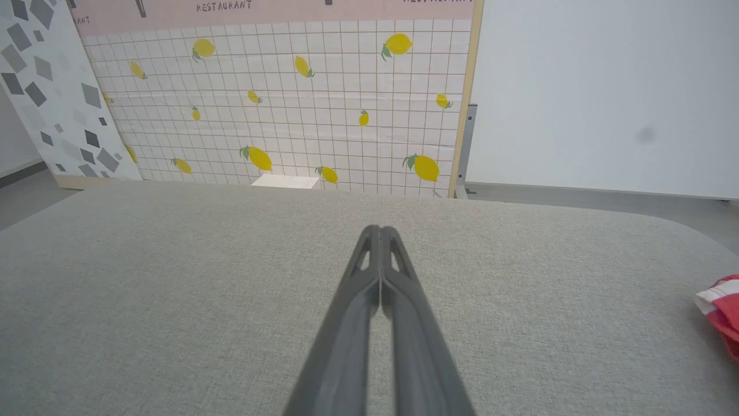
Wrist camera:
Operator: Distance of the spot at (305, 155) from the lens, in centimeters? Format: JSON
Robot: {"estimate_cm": 100.3}
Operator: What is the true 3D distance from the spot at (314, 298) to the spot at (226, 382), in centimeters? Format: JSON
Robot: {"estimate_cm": 9.2}
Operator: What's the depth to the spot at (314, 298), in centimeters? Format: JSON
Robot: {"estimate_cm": 26.7}
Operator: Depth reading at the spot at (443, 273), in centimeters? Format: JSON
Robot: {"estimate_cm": 29.1}
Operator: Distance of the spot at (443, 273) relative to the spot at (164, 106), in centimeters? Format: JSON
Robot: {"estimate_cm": 116.2}
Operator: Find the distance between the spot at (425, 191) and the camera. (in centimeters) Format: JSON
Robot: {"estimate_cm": 98.1}
